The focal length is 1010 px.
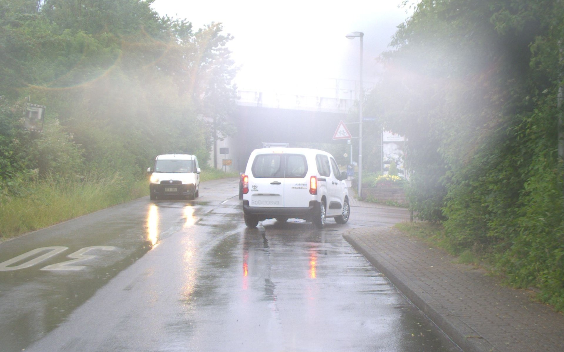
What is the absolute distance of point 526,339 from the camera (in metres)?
7.79

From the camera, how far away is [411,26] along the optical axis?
1738cm

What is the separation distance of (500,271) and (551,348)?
467 centimetres

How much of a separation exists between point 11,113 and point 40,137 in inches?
59.5

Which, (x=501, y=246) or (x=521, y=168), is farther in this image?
(x=501, y=246)

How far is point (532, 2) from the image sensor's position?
9.13 metres

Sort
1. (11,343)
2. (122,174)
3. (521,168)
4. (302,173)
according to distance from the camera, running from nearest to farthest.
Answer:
(11,343)
(521,168)
(302,173)
(122,174)

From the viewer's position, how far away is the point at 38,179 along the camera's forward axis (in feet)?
85.4

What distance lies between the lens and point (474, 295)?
1019 cm

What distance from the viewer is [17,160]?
26.5m

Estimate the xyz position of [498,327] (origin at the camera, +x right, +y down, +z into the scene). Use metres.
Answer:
(1.81, 1.28, 8.33)

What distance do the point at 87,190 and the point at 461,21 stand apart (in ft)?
62.1

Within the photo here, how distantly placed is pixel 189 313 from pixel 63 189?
15.4 meters

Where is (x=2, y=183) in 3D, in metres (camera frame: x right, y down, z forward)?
(-7.18, 0.28, 26.03)

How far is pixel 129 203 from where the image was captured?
34331mm

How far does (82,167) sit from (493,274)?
61.8 feet

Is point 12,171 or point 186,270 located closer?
point 186,270

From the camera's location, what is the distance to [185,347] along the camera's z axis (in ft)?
26.6

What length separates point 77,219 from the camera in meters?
25.3

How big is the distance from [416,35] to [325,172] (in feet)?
12.6

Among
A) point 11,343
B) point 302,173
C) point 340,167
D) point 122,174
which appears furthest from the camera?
point 122,174

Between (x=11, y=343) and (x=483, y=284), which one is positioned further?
(x=483, y=284)

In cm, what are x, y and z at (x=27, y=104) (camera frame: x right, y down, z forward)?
(-744, -200, 2964)
